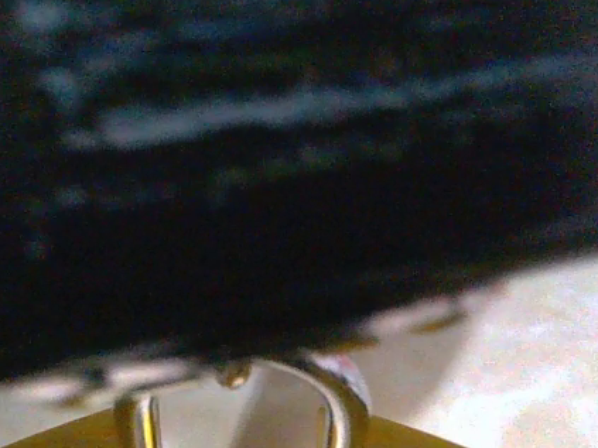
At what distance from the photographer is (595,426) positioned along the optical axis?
11.7cm

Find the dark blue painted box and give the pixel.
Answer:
(256, 126)

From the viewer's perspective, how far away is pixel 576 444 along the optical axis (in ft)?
0.381

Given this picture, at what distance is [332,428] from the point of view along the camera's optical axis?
0.081 metres

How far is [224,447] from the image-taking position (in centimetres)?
10.1

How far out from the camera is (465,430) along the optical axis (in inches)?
4.38

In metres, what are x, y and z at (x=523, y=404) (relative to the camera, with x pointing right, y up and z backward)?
(0.044, -0.036, -0.114)

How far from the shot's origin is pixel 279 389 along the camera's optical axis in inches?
4.07

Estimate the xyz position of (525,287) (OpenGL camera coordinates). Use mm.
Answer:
(44, -13, -116)

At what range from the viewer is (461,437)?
0.364 ft

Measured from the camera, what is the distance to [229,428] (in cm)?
10.1

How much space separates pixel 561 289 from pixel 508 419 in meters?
0.028
